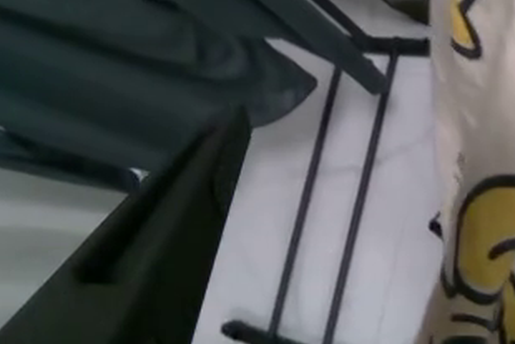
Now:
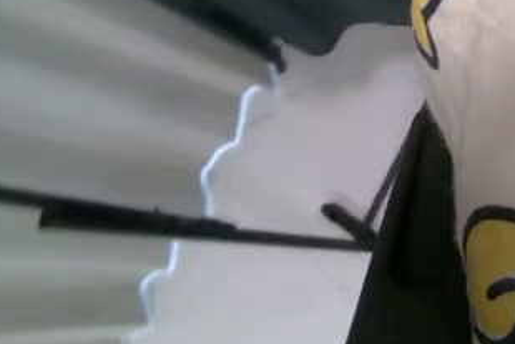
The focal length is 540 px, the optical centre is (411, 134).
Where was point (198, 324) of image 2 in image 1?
out of view
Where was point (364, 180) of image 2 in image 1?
[259, 287]
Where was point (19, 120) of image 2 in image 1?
out of view
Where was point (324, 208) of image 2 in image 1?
[225, 329]
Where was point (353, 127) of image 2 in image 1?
[235, 235]
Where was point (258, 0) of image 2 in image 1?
[99, 137]
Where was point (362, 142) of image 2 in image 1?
[249, 248]
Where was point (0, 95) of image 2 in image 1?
out of view
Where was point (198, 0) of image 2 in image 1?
[32, 151]
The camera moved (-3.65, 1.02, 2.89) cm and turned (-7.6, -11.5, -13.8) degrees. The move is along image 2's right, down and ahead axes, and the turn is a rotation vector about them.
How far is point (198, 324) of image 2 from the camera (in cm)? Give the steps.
Same point in image 1: out of view, so can't triangulate
Depth by eye ≈ 144.7 cm
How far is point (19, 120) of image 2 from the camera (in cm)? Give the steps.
Same point in image 1: out of view, so can't triangulate
Depth by eye ≈ 112.5 cm
